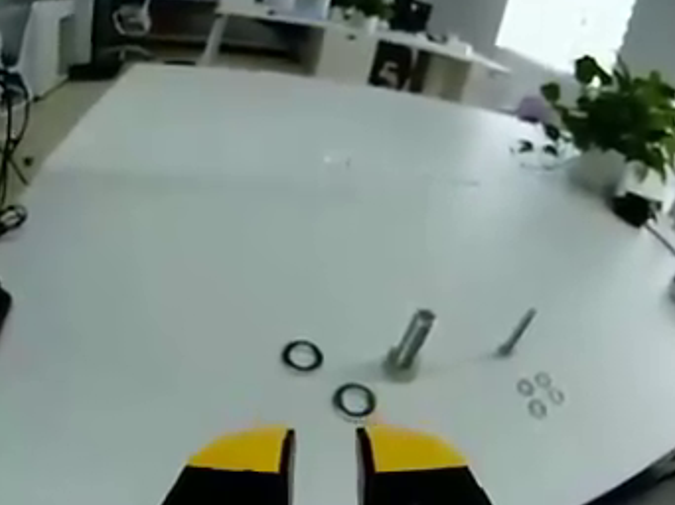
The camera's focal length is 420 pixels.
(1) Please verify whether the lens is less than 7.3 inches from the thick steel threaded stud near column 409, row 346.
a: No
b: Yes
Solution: a
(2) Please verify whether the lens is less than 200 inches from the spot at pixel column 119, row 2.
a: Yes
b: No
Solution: a
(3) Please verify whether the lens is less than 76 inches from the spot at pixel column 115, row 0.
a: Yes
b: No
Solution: b
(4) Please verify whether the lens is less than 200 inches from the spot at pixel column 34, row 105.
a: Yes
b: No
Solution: a
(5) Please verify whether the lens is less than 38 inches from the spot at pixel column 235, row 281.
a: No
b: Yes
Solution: b
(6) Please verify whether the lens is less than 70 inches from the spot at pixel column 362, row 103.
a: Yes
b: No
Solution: a
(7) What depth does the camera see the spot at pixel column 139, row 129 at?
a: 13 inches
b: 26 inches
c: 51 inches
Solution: b
